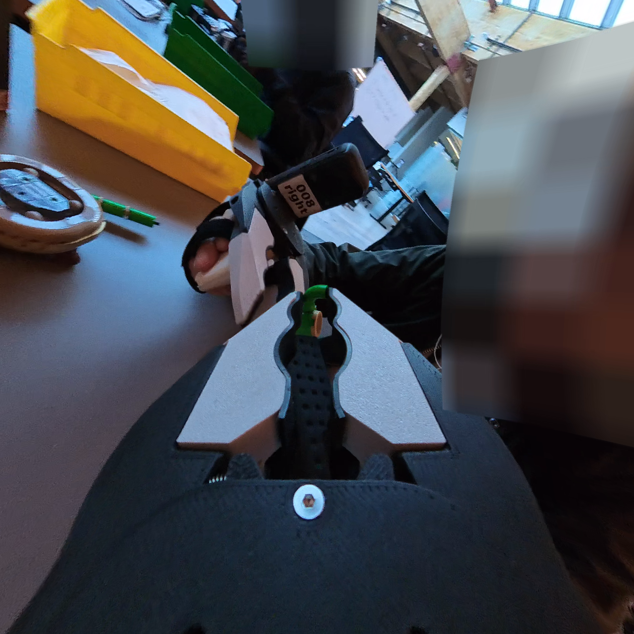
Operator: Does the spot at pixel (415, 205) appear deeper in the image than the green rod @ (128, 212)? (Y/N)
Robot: Y
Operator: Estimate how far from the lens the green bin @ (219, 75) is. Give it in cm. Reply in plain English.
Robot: The distance between the lens and the green bin @ (219, 75) is 67.4 centimeters.
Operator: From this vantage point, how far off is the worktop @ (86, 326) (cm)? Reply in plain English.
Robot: From the viewpoint of this photo, the worktop @ (86, 326) is 25.0 centimeters away.
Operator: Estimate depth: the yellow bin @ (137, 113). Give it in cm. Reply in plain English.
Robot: The camera sees the yellow bin @ (137, 113) at a depth of 38.1 centimeters.
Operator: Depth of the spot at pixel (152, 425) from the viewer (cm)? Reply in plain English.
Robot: The scene depth at the spot at pixel (152, 425) is 6.8 centimeters.
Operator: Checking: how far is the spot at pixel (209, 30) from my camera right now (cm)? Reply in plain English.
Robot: Relative to the camera, the spot at pixel (209, 30) sits at a depth of 83.6 centimeters.
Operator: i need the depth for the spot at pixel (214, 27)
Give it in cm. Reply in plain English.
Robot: The distance between the camera and the spot at pixel (214, 27) comes out to 85.1 centimeters.
